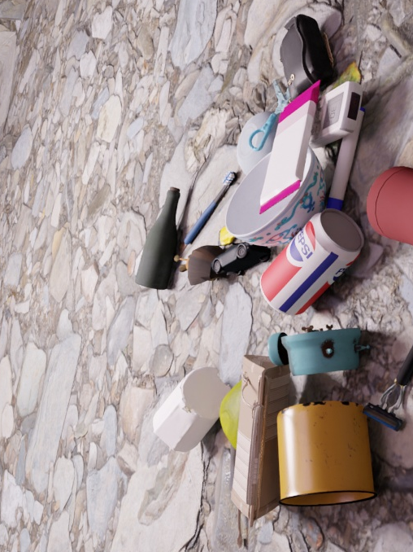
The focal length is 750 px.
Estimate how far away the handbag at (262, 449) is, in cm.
81.9
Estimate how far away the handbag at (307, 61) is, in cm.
100.1
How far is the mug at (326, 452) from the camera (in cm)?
79.2
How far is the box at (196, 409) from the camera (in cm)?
104.5
